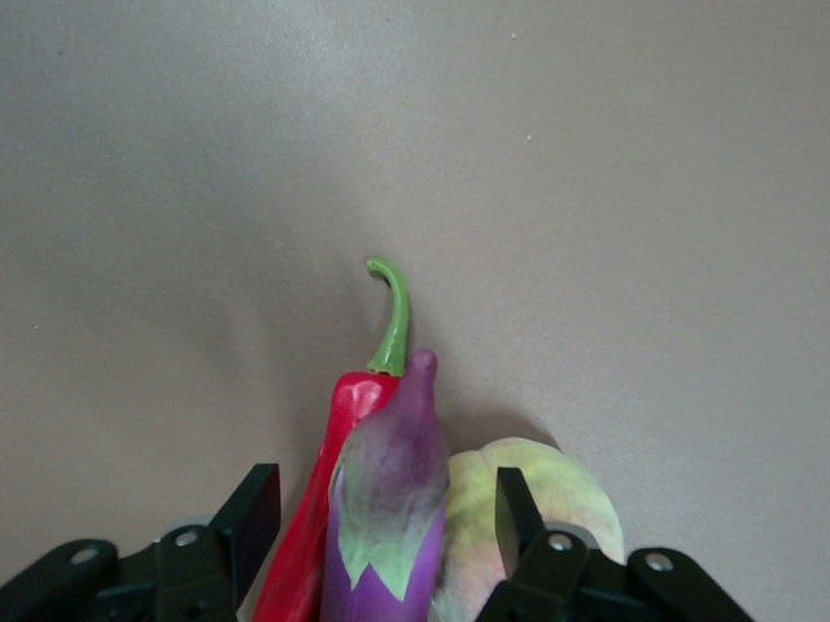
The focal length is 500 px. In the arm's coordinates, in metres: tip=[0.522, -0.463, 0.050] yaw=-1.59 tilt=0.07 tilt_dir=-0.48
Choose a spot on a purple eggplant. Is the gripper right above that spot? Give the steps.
Purple eggplant: at (389, 506)
Going straight down, the gripper lands at: (387, 506)
Gap right in the picture ≈ 0.002 m
Gap up in the picture ≈ 0.013 m
Picture right, in the arm's axes = (cos(yaw), sin(yaw)) = (cos(-1.59), sin(-1.59)) = (-0.019, -1.000)
Picture up, in the arm's axes = (-sin(yaw), cos(yaw)) = (1.000, -0.019)
Move = gap right × picture right + gap up × picture up = 0.002 × (-0.019, -1.000) + 0.013 × (1.000, -0.019) = (0.013, -0.002) m
Goal = tip + move = (0.522, -0.463) + (0.013, -0.002) = (0.535, -0.465) m
Length of the move = √(0.013² + (-0.002)²) = 0.013 m
Lined up (within 0.02 m)? 0.013 < 0.02, so yes
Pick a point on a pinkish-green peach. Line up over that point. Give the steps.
Pinkish-green peach: at (571, 499)
Going straight down, the gripper lands at: (387, 506)
Gap right in the picture ≈ 0.059 m
Gap up in the picture ≈ 0.003 m
Picture right, in the arm's axes = (cos(yaw), sin(yaw)) = (cos(-1.59), sin(-1.59)) = (-0.019, -1.000)
Picture up, in the arm's axes = (-sin(yaw), cos(yaw)) = (1.000, -0.019)
Move = gap right × picture right + gap up × picture up = 0.059 × (-0.019, -1.000) + 0.003 × (1.000, -0.019) = (0.002, -0.059) m
Goal = tip + move = (0.522, -0.463) + (0.002, -0.059) = (0.524, -0.522) m
Length of the move = √(0.002² + (-0.059)²) = 0.059 m
Lined up before moving (within 0.02 m)? 0.059 ≥ 0.02, so no
